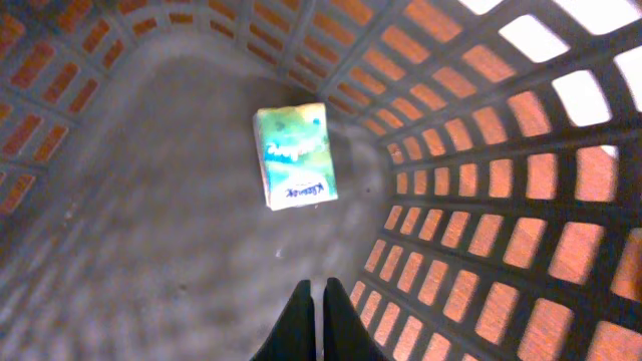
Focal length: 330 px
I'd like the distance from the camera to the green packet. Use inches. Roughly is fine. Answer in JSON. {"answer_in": 9}
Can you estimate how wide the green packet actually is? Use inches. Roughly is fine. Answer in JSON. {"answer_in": 2}
